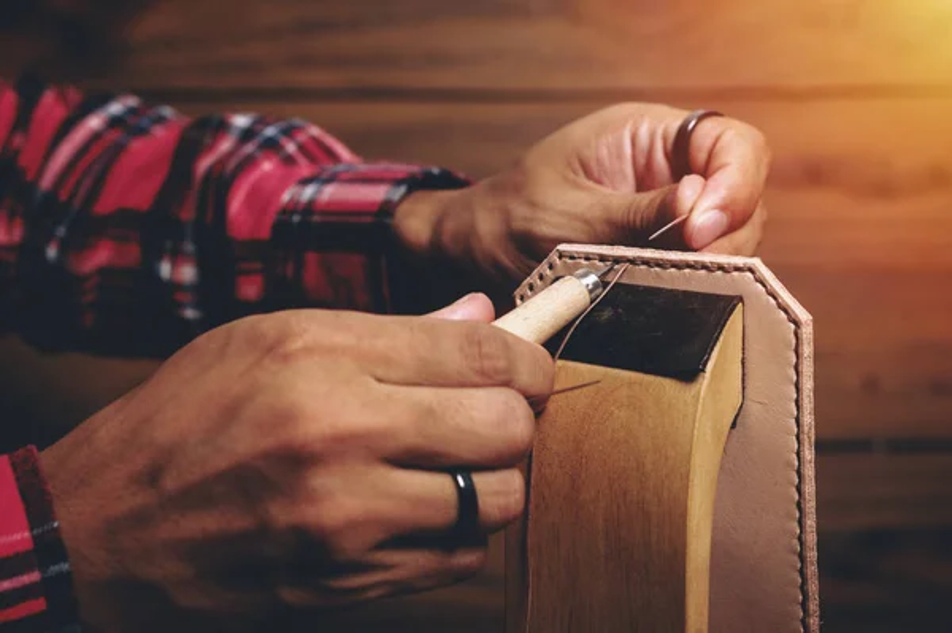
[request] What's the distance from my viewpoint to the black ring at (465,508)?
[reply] 35.4 cm
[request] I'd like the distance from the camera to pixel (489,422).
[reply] 34.7 cm
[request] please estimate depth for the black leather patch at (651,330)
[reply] 36.3 cm
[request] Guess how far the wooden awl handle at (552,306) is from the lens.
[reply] 36.7 cm
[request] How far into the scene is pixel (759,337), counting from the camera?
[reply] 37.7 cm
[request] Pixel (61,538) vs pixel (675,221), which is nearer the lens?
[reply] Pixel (61,538)
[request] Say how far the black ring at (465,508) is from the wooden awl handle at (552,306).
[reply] 6.9 cm
